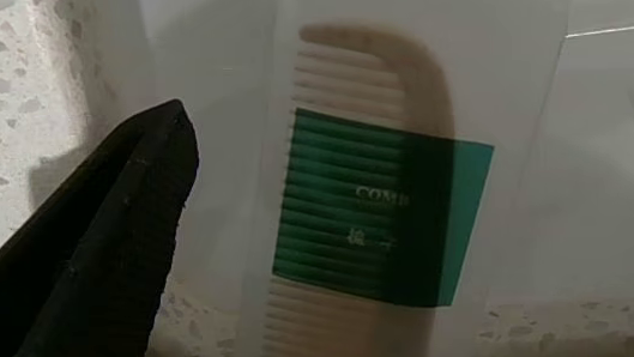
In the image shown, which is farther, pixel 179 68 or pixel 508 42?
pixel 179 68

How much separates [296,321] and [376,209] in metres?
0.025

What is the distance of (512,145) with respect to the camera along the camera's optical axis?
0.110 meters

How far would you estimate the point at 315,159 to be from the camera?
0.114 metres

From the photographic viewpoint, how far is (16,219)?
5.03 inches

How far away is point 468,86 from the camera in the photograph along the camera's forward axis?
0.352 ft

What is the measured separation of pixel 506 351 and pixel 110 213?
70 millimetres

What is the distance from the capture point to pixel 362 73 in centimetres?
10.8

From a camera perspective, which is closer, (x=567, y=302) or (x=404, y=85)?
(x=404, y=85)

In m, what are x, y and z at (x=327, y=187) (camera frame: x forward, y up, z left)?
(0.115, -0.001, -0.002)

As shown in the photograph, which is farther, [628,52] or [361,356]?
[628,52]

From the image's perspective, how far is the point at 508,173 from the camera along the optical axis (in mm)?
112

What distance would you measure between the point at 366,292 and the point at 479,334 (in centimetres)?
2.6

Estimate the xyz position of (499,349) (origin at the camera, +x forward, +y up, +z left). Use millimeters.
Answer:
(130, -29, -31)

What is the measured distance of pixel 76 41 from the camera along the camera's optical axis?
0.388ft

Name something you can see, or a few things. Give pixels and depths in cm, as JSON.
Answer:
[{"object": "green label", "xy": [380, 212], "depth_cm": 11.5}]

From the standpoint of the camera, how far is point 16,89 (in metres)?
0.118
